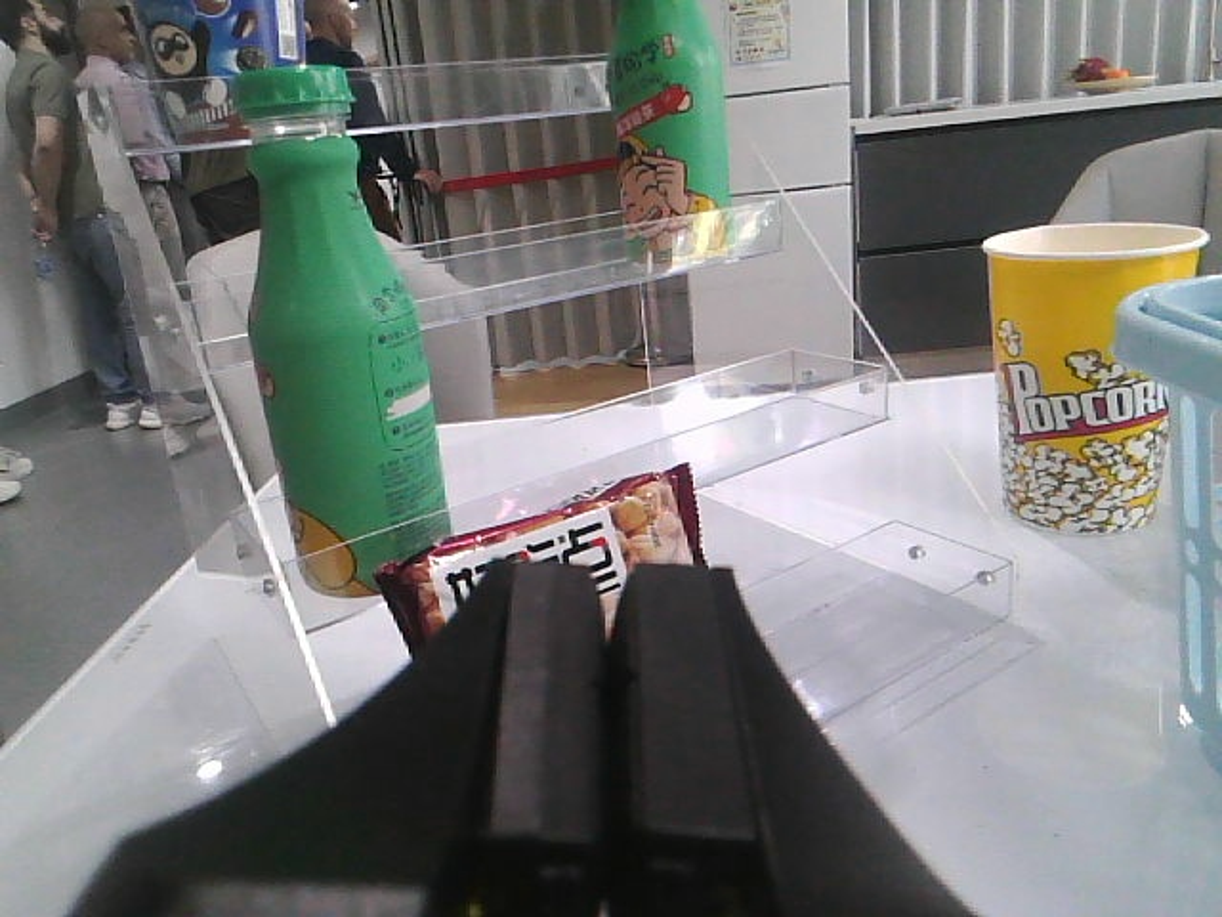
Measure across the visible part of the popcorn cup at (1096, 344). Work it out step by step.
Actual size: about 19.2 cm
Edges: (1096, 224), (1096, 533)
Size in pixels = 533 - 224 = 309 px
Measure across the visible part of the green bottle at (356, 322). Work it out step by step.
Actual size: about 6.3 cm
Edges: (250, 344), (415, 311)
Size in pixels = sqrt((415 - 250)^2 + (344 - 311)^2) = 168 px
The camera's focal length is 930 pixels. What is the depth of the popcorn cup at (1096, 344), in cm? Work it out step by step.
Distance from the camera = focal length * actual size / size in pixels = 930 * 19.2 / 309 = 57.8 cm
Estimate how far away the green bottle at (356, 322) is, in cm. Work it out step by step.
Distance from the camera = focal length * actual size / size in pixels = 930 * 6.3 / 168 = 34.9 cm
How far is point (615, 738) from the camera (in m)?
0.084
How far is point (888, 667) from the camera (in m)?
0.466
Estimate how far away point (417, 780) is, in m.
0.071
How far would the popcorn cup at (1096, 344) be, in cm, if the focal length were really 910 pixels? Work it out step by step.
Distance from the camera = focal length * actual size / size in pixels = 910 * 19.2 / 309 = 56.5 cm
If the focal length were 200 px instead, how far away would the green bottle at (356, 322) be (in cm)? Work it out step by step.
Distance from the camera = focal length * actual size / size in pixels = 200 * 6.3 / 168 = 7.5 cm
